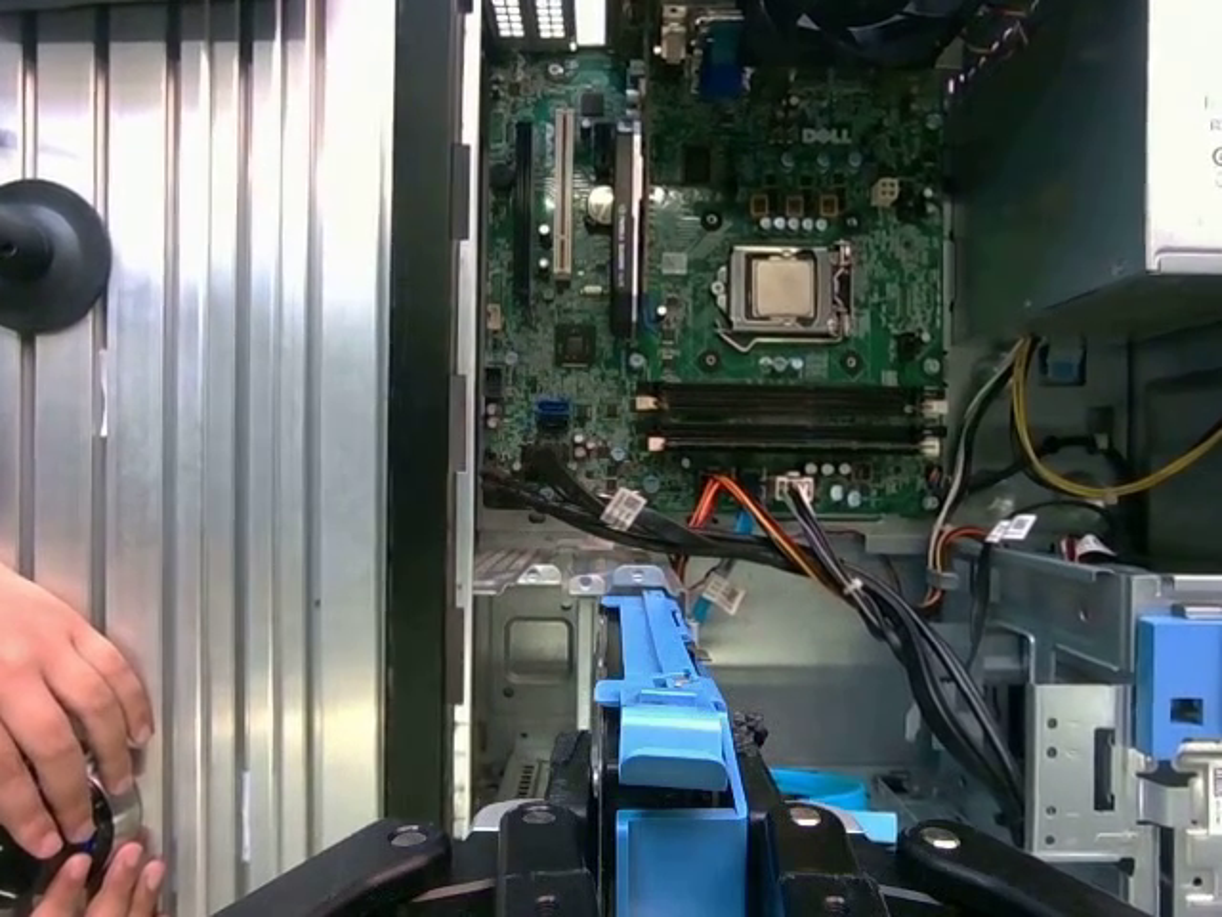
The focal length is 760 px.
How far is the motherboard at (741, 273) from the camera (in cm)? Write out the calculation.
Real size ≈ 24.1 cm
Opposite edges: (488, 268), (942, 278)
Size in the image = √((942 − 488)² + (278 − 268)²) = 454 px
Distance from the camera = focal length × real size ÷ size in the image = 760 × 24.1 ÷ 454 = 40.3 cm
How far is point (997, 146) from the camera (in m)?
0.363
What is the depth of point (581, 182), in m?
0.393
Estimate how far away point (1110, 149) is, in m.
0.279
